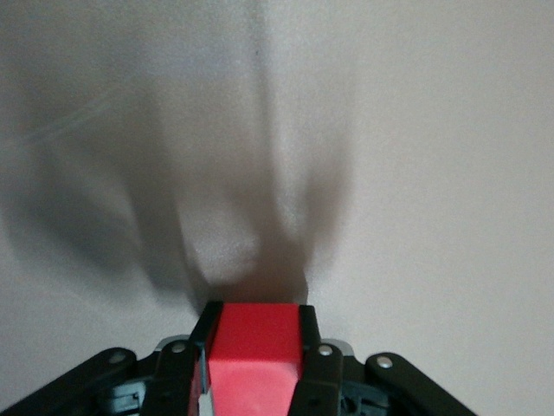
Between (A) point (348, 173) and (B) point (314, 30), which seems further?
(A) point (348, 173)

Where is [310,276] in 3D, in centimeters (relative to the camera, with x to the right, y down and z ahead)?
(1.4, 3.0, 15.8)

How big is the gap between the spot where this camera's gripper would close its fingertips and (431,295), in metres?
0.091

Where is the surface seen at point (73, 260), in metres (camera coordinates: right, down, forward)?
(-0.086, 0.020, 0.139)

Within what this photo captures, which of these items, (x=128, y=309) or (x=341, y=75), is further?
(x=128, y=309)

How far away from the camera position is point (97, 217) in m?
0.133

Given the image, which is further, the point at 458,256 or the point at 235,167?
the point at 458,256

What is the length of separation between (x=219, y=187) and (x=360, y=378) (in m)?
0.085

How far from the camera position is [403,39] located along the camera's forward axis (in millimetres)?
119

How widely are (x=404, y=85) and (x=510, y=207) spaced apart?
82 millimetres

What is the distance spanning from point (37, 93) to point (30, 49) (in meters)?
0.013

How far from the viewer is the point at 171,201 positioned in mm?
135

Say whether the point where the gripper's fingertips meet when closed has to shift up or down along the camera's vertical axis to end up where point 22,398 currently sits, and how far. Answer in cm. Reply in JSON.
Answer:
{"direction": "down", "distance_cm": 2.9}

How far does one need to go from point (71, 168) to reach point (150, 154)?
0.095 feet

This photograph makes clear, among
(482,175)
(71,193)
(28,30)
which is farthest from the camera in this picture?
(482,175)

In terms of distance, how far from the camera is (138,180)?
130 mm

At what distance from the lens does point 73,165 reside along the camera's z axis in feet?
0.404

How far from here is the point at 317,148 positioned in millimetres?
132

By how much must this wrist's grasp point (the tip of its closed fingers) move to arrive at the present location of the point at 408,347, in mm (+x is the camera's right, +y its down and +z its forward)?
(80, 12, 18)

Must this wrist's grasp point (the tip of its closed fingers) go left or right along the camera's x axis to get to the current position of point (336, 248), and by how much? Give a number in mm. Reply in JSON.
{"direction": "right", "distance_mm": 36}

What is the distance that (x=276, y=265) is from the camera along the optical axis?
0.502 ft

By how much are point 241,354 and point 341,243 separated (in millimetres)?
66

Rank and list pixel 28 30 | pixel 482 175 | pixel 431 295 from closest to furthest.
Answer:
pixel 28 30, pixel 482 175, pixel 431 295

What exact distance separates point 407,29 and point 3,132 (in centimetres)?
14.5

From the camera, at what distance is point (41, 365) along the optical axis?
158mm

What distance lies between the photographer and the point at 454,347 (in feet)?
0.612

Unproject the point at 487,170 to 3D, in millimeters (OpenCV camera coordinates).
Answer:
(92, -18, 147)
